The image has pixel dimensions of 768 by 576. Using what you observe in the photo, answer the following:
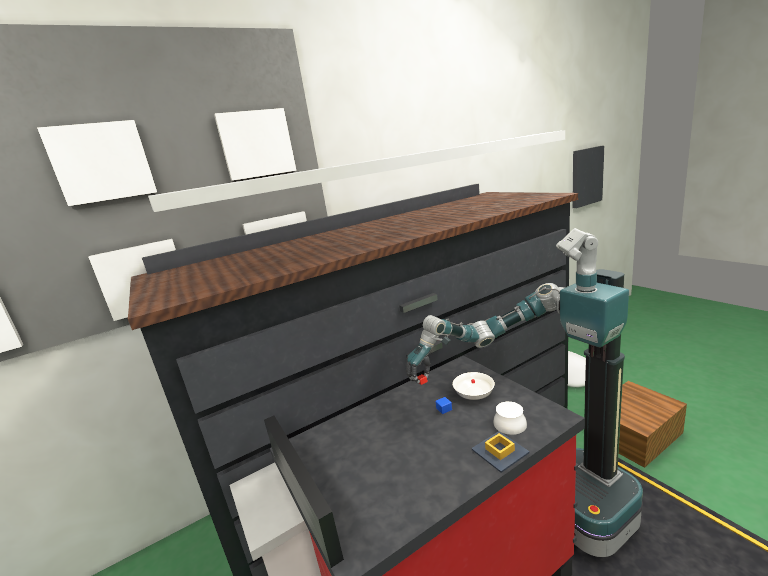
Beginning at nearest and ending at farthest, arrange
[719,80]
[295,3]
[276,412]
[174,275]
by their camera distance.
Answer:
[276,412] → [174,275] → [295,3] → [719,80]

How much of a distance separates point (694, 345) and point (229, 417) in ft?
12.319

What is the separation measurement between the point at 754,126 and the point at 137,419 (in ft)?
21.432

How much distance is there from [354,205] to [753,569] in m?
2.607

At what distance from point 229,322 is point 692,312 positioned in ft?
14.441

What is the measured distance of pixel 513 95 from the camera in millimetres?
2983

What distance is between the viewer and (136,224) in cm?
189.7

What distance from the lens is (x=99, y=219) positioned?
1.819 meters

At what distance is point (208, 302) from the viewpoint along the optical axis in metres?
1.390

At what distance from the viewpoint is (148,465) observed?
2.176m

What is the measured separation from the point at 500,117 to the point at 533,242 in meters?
1.246

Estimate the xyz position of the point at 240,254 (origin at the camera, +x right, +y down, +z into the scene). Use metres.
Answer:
(-0.734, -0.171, 2.021)

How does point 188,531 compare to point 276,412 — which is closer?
point 276,412

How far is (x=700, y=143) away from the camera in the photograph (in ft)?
16.275

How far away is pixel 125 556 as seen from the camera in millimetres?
2214

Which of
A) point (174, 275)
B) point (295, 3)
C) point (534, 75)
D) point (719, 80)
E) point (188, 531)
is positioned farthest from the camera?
point (719, 80)

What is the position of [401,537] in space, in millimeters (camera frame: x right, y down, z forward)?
(51, 727, 1152)

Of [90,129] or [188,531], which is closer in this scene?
[90,129]

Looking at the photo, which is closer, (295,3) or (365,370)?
(365,370)

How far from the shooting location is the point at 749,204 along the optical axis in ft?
15.510

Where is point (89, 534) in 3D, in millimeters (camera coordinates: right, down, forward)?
(-1560, 1306, 2094)

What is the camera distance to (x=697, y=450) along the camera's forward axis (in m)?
2.357

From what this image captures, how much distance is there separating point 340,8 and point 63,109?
4.815 feet
